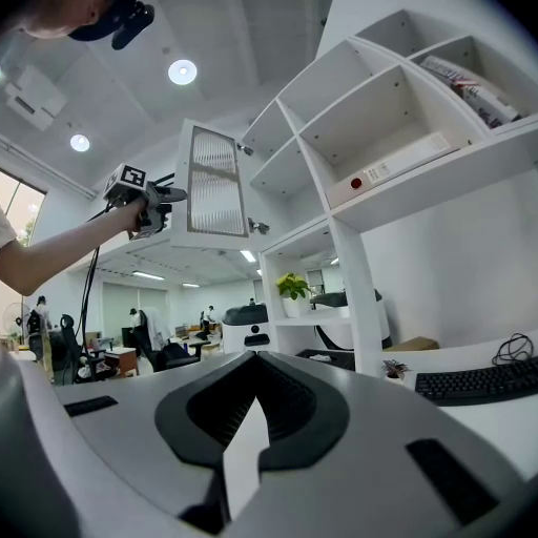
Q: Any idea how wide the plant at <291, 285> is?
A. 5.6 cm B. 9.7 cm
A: B.
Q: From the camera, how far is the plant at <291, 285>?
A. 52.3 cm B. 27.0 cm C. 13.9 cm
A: A.
